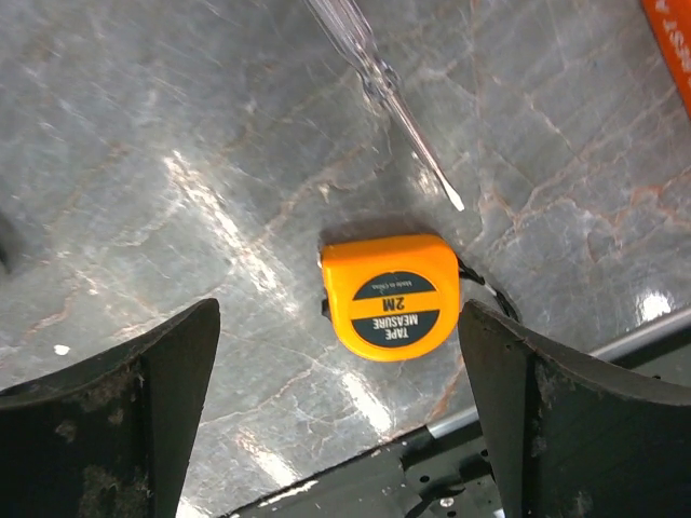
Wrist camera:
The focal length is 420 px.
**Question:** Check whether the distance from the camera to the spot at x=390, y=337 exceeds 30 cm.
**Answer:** no

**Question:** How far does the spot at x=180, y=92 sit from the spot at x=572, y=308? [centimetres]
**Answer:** 21.1 cm

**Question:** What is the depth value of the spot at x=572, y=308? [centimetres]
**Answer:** 21.8 cm

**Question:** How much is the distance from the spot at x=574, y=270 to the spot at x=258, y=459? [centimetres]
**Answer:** 20.7 cm

